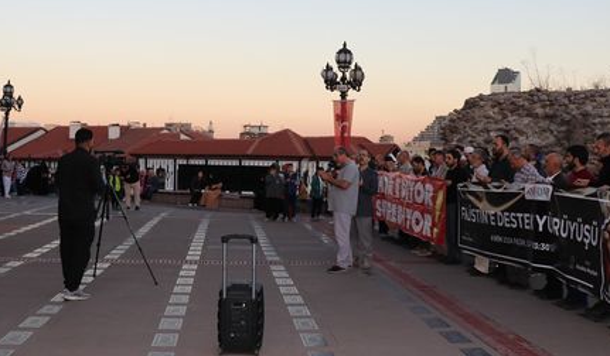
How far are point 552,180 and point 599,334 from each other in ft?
7.91

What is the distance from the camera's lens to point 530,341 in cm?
732

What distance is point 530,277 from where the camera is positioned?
1081 cm

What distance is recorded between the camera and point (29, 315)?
8.23 metres

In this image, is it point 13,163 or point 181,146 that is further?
point 181,146

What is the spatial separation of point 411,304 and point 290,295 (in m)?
1.51

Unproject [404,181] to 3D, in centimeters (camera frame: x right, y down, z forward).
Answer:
(201, 7, 1583)

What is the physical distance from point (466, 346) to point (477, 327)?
89cm

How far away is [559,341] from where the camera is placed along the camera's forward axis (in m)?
7.36

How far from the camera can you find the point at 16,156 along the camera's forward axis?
257ft

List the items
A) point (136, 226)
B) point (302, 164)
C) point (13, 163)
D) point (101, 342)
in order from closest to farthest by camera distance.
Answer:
point (101, 342) < point (136, 226) < point (13, 163) < point (302, 164)

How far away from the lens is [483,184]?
449 inches

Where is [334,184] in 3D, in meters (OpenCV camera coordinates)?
(0.45, 0.09, 11.72)

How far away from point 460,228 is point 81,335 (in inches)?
267

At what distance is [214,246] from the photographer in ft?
50.8

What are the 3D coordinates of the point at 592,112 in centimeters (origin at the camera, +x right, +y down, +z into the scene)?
(933, -214, 2519)

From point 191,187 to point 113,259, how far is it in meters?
20.6

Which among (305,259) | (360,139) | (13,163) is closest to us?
(305,259)

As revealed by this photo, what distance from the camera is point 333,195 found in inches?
472

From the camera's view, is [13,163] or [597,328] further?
[13,163]

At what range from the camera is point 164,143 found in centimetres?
5706

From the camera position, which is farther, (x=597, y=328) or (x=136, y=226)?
(x=136, y=226)

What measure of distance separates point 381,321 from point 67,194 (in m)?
3.90
